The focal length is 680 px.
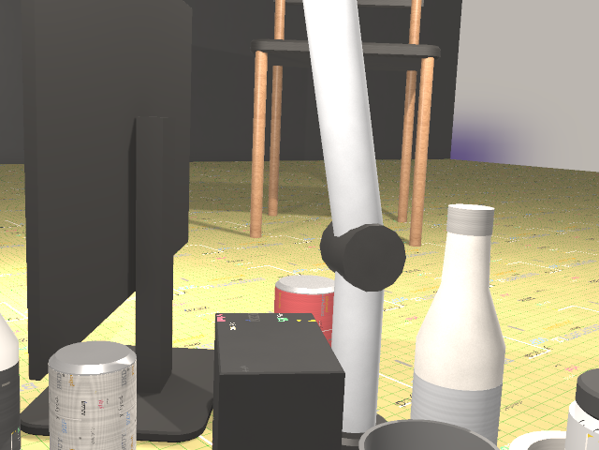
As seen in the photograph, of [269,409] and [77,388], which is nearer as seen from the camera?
[269,409]

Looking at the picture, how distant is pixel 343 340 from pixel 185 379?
0.240 m

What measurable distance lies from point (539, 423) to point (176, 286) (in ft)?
2.129

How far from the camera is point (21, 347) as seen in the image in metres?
0.814

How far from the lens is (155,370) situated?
0.669m

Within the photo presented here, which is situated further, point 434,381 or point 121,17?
point 121,17

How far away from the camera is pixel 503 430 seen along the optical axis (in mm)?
645

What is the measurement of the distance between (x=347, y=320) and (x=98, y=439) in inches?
8.33

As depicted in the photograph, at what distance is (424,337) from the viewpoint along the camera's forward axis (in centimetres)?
45.6

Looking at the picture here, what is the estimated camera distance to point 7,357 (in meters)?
0.514

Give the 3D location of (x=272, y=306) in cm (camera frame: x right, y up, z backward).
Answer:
(-4.1, -12.4, -103.8)

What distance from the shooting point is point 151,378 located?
0.671 m

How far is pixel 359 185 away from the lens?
20.32 inches

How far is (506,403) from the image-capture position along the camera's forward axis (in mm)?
709

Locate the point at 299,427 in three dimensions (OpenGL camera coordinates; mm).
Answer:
(0, -96, -322)

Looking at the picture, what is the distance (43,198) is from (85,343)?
9.8 centimetres

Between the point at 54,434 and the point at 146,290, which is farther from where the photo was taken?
the point at 146,290
